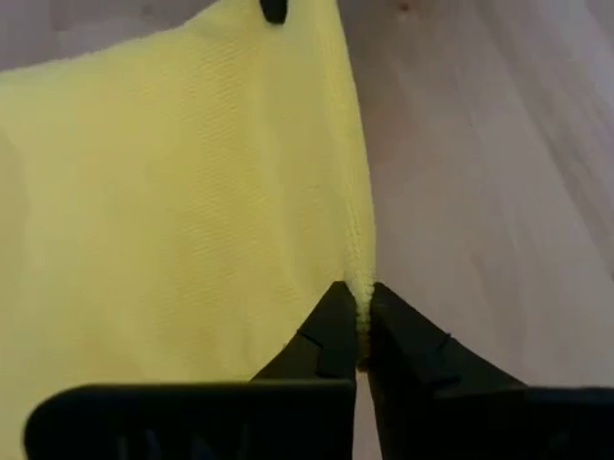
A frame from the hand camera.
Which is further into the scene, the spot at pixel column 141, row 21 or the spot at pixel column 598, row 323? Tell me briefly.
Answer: It's the spot at pixel column 141, row 21.
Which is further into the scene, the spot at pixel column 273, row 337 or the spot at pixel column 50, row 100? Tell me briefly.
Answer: It's the spot at pixel column 50, row 100.
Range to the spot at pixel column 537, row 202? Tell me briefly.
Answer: It's 15.9 centimetres away.
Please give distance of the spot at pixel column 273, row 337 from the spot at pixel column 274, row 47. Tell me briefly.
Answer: About 11.3 centimetres, straight-line.
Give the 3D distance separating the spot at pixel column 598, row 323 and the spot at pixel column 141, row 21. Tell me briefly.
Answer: Around 23.5 centimetres, point to point.
